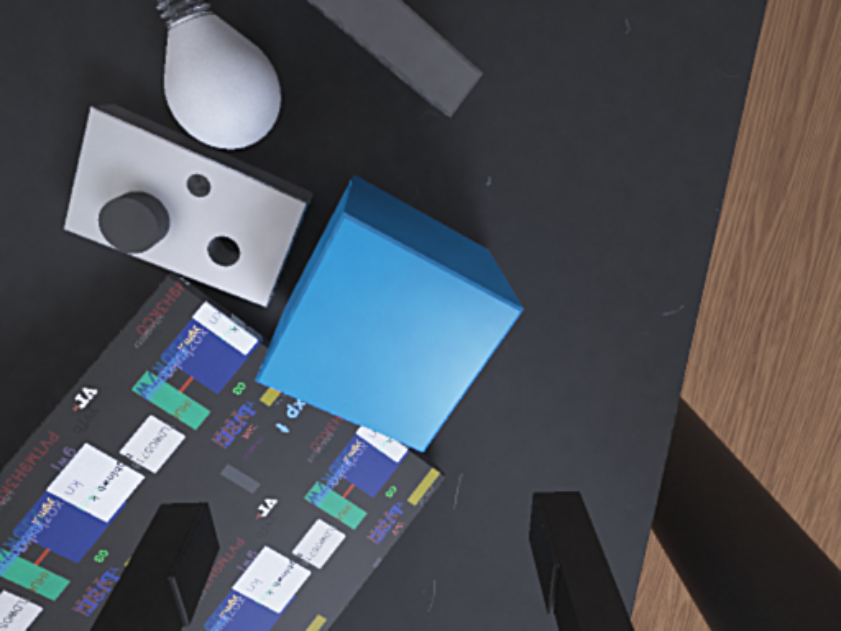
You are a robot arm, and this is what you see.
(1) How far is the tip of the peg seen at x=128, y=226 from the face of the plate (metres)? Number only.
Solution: 0.010
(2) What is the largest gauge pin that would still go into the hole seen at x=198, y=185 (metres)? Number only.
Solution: 0.007
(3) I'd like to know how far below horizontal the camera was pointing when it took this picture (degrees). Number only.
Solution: 65
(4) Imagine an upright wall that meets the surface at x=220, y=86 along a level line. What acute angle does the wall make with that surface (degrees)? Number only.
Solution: 76
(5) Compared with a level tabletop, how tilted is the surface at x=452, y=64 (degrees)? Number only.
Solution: 1
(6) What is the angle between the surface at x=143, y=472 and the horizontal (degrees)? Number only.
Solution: 21
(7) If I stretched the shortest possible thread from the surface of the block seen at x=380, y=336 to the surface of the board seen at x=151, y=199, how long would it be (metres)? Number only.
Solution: 0.006
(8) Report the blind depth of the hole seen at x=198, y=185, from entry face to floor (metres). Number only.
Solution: 0.013
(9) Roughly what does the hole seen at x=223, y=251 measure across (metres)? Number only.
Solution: 0.011
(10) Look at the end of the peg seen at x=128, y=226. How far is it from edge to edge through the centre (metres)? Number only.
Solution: 0.017
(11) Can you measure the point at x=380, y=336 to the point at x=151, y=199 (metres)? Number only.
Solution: 0.085
